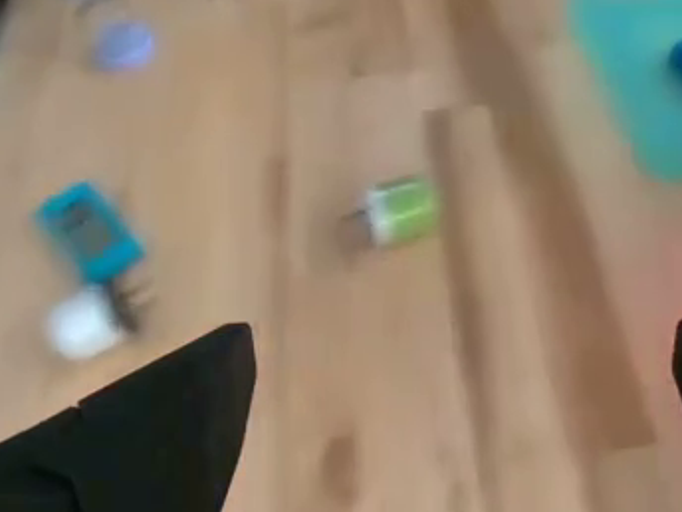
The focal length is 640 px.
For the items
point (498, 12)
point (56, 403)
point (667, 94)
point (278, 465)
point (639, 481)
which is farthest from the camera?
point (498, 12)

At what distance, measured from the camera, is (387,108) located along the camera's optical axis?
428mm

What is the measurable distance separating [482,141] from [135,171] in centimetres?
22.5

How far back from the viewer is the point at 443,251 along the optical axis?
365 mm

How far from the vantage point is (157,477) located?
0.253 ft

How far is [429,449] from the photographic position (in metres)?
0.310

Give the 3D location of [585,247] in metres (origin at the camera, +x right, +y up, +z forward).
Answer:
(0.140, 0.005, 0.352)

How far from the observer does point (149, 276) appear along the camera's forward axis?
387 millimetres

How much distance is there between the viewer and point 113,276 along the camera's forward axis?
391mm

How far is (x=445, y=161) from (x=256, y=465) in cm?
20.7

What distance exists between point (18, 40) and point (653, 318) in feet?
1.631

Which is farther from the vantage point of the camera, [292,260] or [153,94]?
[153,94]

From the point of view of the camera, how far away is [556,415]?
308 millimetres

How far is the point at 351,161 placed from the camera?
0.409 meters

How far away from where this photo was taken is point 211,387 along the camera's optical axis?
0.090 metres

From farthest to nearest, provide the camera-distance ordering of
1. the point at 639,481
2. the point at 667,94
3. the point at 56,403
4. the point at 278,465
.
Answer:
the point at 667,94 → the point at 56,403 → the point at 278,465 → the point at 639,481

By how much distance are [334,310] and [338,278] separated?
20 millimetres

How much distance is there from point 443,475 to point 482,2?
1.125 feet

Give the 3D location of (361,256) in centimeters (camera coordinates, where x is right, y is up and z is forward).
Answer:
(1.3, 0.0, 37.1)

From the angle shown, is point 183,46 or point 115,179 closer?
point 115,179

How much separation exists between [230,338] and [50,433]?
3.3cm

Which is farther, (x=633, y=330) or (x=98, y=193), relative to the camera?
(x=98, y=193)

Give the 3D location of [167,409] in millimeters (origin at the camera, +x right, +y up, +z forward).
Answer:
(-20, -18, 79)
